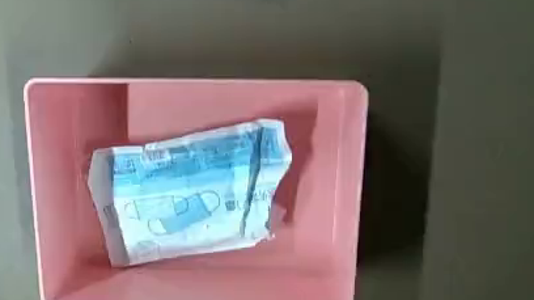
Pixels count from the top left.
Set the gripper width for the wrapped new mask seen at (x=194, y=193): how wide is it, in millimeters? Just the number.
141
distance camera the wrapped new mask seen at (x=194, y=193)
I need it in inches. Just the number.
22
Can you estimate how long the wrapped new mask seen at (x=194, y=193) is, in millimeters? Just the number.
217
